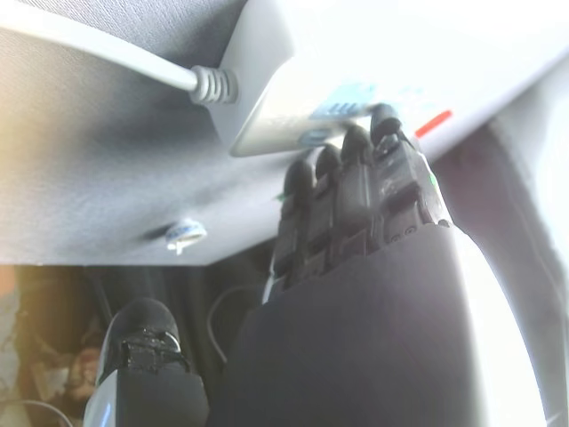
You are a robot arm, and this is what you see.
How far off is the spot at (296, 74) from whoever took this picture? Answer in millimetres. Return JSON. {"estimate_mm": 106}
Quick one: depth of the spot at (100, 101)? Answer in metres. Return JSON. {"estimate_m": 0.123}
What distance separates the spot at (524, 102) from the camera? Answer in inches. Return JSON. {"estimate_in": 18.1}
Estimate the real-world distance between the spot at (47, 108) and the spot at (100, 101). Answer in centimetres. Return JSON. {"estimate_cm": 1.9}
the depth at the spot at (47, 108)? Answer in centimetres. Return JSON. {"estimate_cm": 11.3}
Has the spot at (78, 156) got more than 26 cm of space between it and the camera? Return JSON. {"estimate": false}
